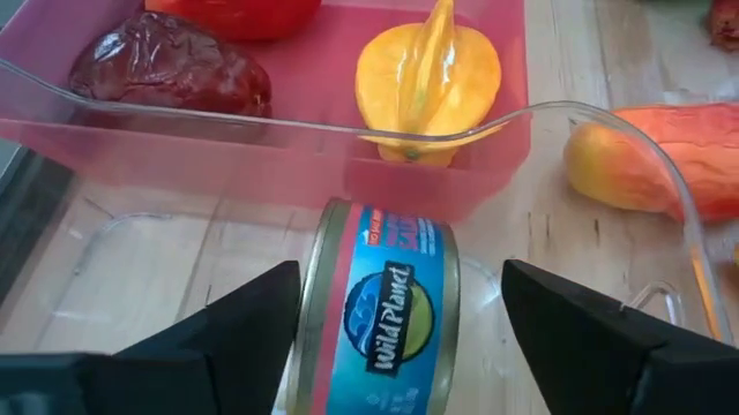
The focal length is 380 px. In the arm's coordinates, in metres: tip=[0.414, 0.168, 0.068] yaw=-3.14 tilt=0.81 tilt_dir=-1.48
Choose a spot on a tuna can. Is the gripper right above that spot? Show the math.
Tuna can: at (387, 306)
Going straight down, the gripper lands at: (406, 276)
Error right in the image ≈ -0.005 m
Error up in the image ≈ -0.011 m
Image right, in the arm's axes = (cos(yaw), sin(yaw)) = (cos(-3.14), sin(-3.14)) = (-1.000, -0.002)
Image up, in the arm's axes = (-sin(yaw), cos(yaw)) = (0.002, -1.000)
Move = error right × image right + error up × image up = -0.005 × (-1.000, -0.002) + (-0.011) × (0.002, -1.000) = (0.005, 0.011) m
New position = tip + move = (0.414, 0.168) + (0.005, 0.011) = (0.419, 0.179) m
Length of the move = √(0.005² + 0.011²) = 0.012 m
Lined up (within 0.02 m)? 0.012 < 0.02, so yes
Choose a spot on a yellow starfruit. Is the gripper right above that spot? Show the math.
Yellow starfruit: at (427, 75)
Going straight down, the gripper lands at: (406, 276)
Error right in the image ≈ 0.013 m
Error up in the image ≈ 0.096 m
Image right, in the arm's axes = (cos(yaw), sin(yaw)) = (cos(-3.14), sin(-3.14)) = (-1.000, -0.002)
Image up, in the arm's axes = (-sin(yaw), cos(yaw)) = (0.002, -1.000)
Move = error right × image right + error up × image up = 0.013 × (-1.000, -0.002) + 0.096 × (0.002, -1.000) = (-0.013, -0.096) m
New position = tip + move = (0.414, 0.168) + (-0.013, -0.096) = (0.401, 0.072) m
Length of the move = √((-0.013)² + (-0.096)²) = 0.097 m
Lined up (within 0.02 m)? 0.097 ≥ 0.02, so no
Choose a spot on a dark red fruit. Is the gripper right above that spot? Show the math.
Dark red fruit: at (168, 75)
Going straight down, the gripper lands at: (406, 276)
Error right in the image ≈ -0.100 m
Error up in the image ≈ 0.093 m
Image right, in the arm's axes = (cos(yaw), sin(yaw)) = (cos(-3.14), sin(-3.14)) = (-1.000, -0.002)
Image up, in the arm's axes = (-sin(yaw), cos(yaw)) = (0.002, -1.000)
Move = error right × image right + error up × image up = -0.100 × (-1.000, -0.002) + 0.093 × (0.002, -1.000) = (0.100, -0.093) m
New position = tip + move = (0.414, 0.168) + (0.100, -0.093) = (0.514, 0.075) m
Length of the move = √(0.100² + (-0.093)²) = 0.137 m
Lined up (within 0.02 m)? 0.137 ≥ 0.02, so no
